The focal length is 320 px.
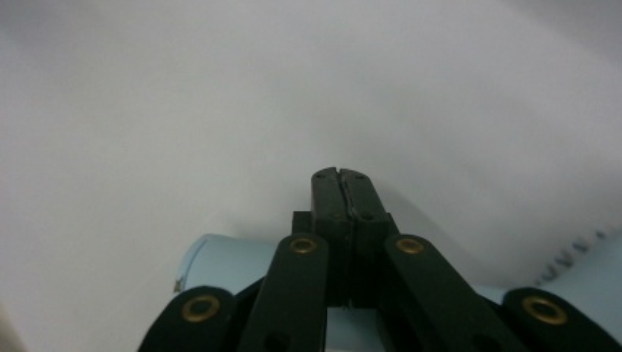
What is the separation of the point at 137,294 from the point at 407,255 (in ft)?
0.361

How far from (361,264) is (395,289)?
12mm

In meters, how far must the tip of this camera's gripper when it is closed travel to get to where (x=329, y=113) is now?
0.039

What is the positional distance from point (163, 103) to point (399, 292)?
5.18 inches

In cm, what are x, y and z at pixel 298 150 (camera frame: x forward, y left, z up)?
(13.2, 0.5, 1.0)

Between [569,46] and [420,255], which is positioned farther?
[569,46]

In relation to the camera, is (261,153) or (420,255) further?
(261,153)

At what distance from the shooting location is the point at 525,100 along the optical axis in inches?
4.90

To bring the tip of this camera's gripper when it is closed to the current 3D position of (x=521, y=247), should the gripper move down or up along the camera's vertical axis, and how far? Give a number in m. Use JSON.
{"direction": "down", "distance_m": 0.019}

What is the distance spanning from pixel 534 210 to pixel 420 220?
40 mm

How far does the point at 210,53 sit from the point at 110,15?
0.209ft

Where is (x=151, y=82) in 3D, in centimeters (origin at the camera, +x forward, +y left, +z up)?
(15.0, 7.5, 4.4)

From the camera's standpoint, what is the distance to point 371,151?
0.418 feet

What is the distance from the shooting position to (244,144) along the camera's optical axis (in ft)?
0.444

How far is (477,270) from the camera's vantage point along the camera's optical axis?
11.1 cm

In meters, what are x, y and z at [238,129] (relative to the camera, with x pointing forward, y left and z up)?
(0.137, 0.031, 0.020)

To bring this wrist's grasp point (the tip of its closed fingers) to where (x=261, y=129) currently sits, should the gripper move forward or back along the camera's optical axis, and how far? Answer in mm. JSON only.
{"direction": "forward", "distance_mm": 24}

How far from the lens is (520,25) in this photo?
13.3 cm

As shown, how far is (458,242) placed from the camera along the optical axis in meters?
0.114

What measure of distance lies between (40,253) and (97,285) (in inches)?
1.25

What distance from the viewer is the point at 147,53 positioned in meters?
0.154

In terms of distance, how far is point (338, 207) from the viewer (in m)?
0.081

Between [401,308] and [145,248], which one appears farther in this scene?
[145,248]

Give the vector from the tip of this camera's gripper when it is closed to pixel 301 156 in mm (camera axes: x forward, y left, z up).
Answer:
(18, 12, 14)

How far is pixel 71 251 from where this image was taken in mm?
133
